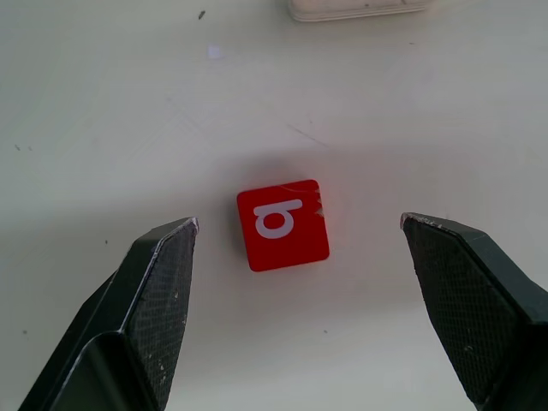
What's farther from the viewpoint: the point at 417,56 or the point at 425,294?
The point at 417,56.
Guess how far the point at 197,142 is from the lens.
13.0 cm.
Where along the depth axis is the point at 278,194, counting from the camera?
12.7 cm.
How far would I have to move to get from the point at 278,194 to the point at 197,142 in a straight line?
3.7 cm.
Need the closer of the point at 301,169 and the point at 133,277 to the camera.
The point at 133,277.
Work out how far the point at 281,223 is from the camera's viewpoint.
12.6 cm.
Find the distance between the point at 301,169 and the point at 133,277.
8.0 cm.
